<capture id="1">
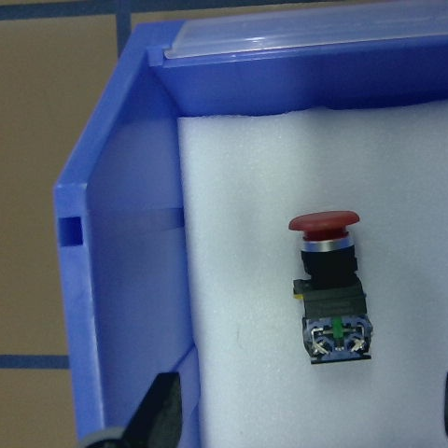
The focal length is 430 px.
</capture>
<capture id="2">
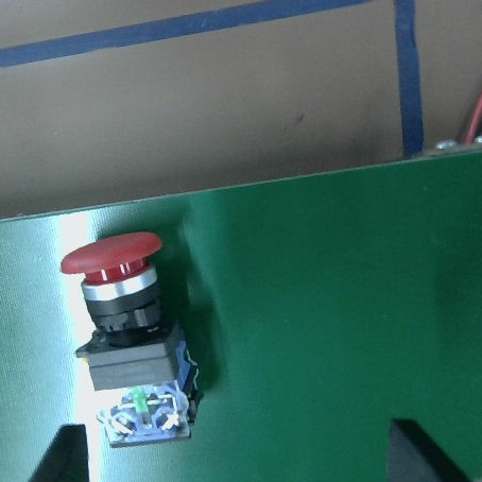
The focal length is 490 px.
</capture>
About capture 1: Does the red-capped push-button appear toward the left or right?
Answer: right
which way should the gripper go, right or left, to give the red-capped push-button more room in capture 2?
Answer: right
